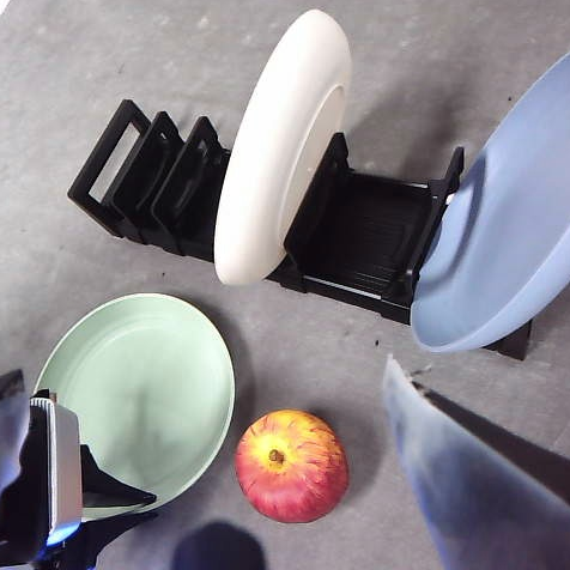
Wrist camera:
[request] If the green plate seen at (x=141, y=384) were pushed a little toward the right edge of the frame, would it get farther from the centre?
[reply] No
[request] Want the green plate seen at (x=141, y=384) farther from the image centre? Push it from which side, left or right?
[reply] Right
